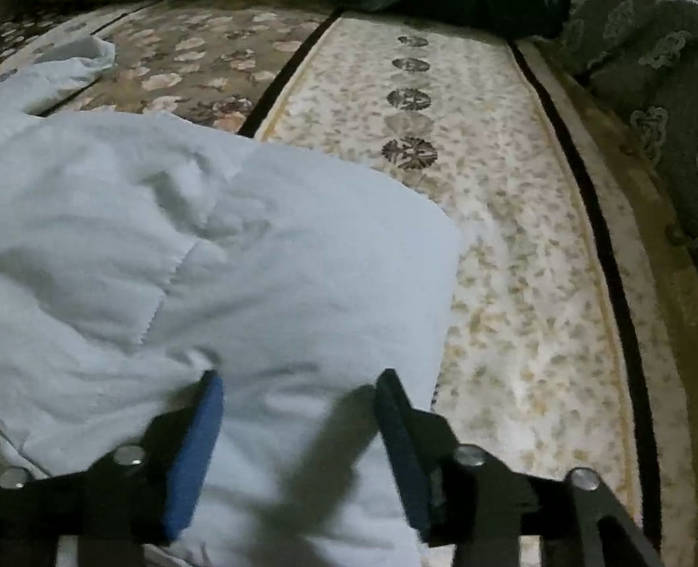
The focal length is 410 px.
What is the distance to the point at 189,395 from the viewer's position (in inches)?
4.43

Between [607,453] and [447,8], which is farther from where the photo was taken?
[447,8]

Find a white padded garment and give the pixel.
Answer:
(111, 261)

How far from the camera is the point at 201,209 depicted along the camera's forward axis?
0.483 feet

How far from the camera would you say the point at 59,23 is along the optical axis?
588mm

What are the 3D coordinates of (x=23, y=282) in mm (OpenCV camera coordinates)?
(-120, 1, 116)

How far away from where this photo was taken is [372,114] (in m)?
0.363

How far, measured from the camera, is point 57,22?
0.597 m

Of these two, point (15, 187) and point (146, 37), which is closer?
point (15, 187)

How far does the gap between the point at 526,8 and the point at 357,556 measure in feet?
2.487

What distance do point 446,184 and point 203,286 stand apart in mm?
226

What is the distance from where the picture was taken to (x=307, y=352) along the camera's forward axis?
12.5 centimetres

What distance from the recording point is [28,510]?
0.164ft

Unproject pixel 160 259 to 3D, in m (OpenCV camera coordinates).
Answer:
(-0.066, -0.008, 0.132)

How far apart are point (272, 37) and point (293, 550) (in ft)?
1.828

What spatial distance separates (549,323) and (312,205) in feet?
0.535

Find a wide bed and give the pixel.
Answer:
(514, 248)

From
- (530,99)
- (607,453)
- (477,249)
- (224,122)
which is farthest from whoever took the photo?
(530,99)

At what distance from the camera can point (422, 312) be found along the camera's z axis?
152 millimetres

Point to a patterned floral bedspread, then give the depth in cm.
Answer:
(190, 62), 40.1 cm
